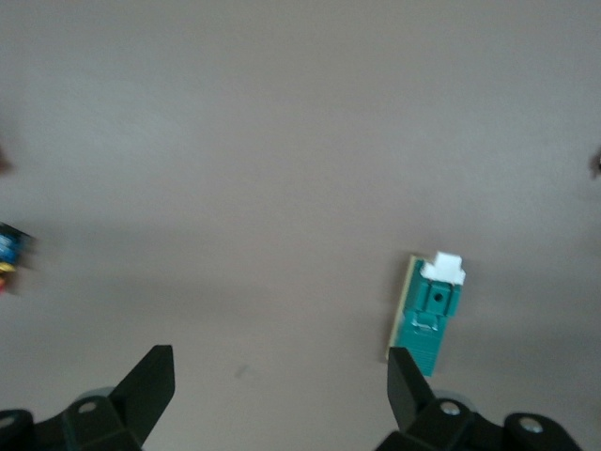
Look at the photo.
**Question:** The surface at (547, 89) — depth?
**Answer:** about 38.2cm

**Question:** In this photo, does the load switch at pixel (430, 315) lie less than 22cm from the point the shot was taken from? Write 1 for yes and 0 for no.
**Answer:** 0

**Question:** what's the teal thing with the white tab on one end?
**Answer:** looks like a small switch or breaker

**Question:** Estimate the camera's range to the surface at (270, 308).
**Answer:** about 41.4cm

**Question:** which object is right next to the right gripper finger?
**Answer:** The teal part with the white end is right next to the right finger.

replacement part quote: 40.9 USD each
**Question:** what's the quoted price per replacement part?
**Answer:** 40.9 USD

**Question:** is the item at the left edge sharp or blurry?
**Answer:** blurry

